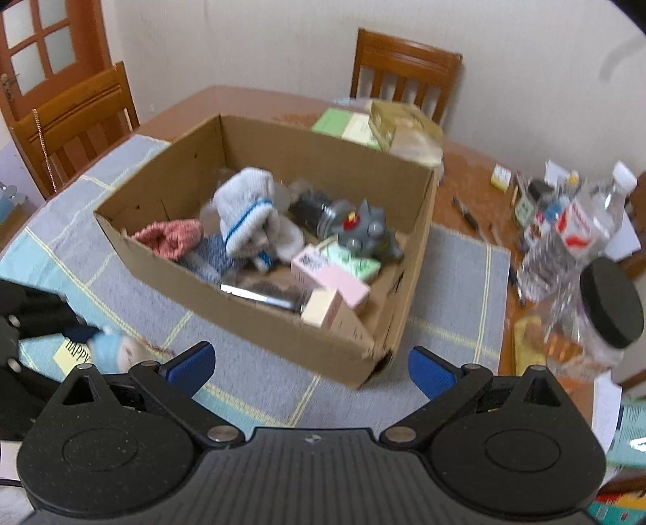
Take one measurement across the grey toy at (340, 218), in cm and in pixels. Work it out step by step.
Actual size ~ 13.0 cm
Edge pixels: (298, 197), (399, 248)
Size in the image = sqrt((399 - 298)**2 + (248 - 197)**2) = 113 px
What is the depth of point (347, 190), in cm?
35.5
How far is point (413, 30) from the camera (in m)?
0.750
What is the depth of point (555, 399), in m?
0.060
